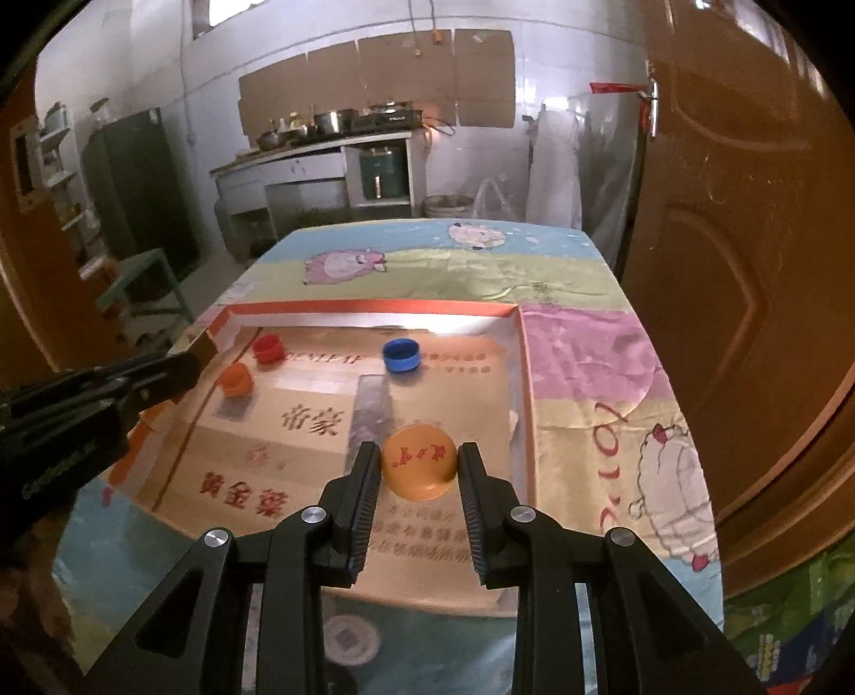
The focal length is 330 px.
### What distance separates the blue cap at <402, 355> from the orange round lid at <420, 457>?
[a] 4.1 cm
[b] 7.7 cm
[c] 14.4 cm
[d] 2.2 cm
[c] 14.4 cm

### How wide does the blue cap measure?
2.8 cm

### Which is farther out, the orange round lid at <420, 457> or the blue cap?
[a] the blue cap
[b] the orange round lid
[a] the blue cap

